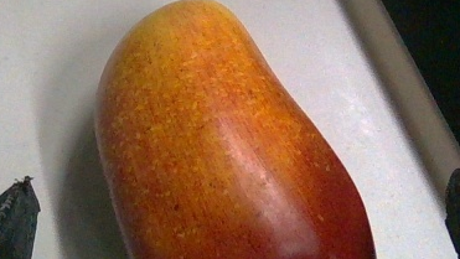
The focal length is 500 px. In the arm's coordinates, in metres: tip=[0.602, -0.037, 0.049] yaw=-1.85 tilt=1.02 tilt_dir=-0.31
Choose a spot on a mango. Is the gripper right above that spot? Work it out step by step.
Mango: pixel (241, 215)
Where the gripper would land: (237, 202)
Gap right in the image ≈ 0.001 m
Gap up in the image ≈ -0.002 m
Image right, in the arm's axes = (cos(yaw), sin(yaw)) = (cos(-1.85), sin(-1.85)) = (-0.276, -0.961)
Image up, in the arm's axes = (-sin(yaw), cos(yaw)) = (0.961, -0.276)
Move = gap right * image right + gap up * image up = 0.001 * (-0.276, -0.961) + (-0.002) * (0.961, -0.276) = (-0.002, 0.000) m
Goal = tip + move = (0.602, -0.037) + (-0.002, 0.000) = (0.600, -0.037) m
Length of the move = sqrt((-0.002)^2 + 0.000^2) = 0.002 m
Lined up (within 0.02 m)? 0.002 < 0.02, so yes
